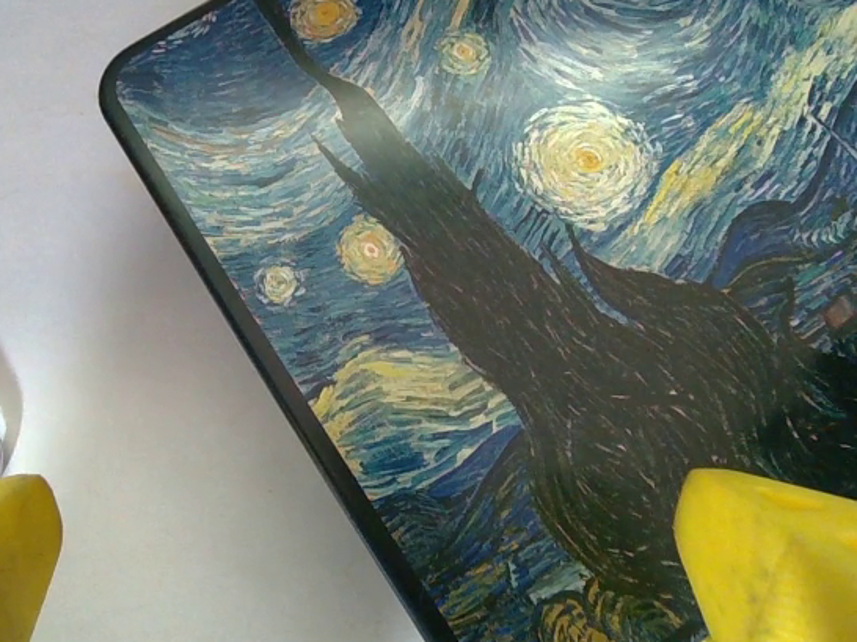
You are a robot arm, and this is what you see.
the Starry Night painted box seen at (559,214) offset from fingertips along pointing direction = 2.5 inches
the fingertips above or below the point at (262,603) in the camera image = Above
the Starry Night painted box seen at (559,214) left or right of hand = Right
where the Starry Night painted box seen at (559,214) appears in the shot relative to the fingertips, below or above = Above
